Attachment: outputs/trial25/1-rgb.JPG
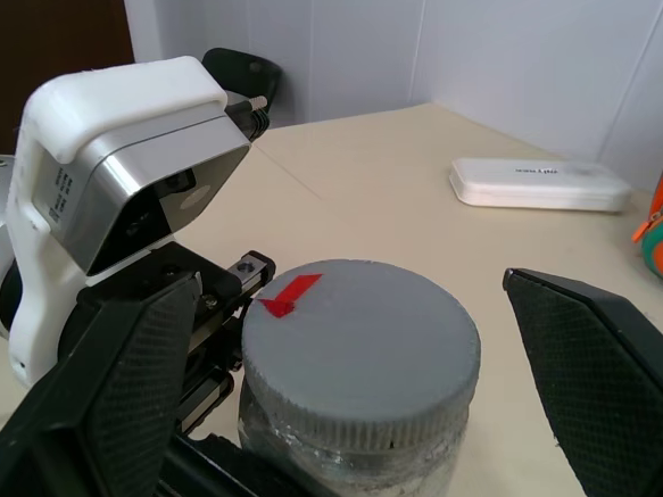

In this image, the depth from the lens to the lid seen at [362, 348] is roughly 97mm.
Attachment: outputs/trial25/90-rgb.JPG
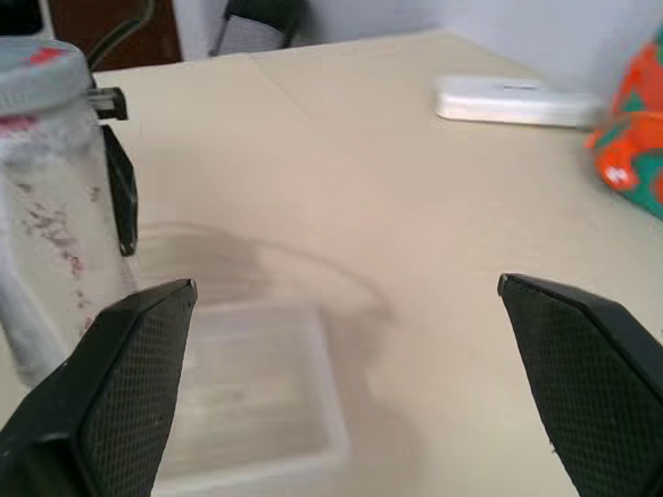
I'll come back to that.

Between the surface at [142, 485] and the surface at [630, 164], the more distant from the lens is the surface at [630, 164].
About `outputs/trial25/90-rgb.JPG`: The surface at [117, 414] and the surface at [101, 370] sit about 7mm from each other.
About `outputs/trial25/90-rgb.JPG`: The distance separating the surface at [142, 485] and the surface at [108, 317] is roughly 27mm.
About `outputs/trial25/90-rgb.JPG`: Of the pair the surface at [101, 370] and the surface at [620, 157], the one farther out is the surface at [620, 157].
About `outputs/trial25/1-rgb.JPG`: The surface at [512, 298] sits 100mm from the camera.
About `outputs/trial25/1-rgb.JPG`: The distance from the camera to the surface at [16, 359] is 130mm.
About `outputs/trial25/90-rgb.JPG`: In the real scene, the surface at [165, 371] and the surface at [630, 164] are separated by 526mm, point to point.
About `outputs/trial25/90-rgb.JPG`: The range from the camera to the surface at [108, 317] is 73mm.
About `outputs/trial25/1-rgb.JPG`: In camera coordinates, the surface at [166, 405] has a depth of 81mm.
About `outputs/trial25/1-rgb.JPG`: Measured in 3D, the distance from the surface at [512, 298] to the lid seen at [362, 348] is 35mm.
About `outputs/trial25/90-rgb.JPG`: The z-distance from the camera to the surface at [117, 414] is 61mm.
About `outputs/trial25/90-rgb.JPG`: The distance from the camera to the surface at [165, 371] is 80mm.
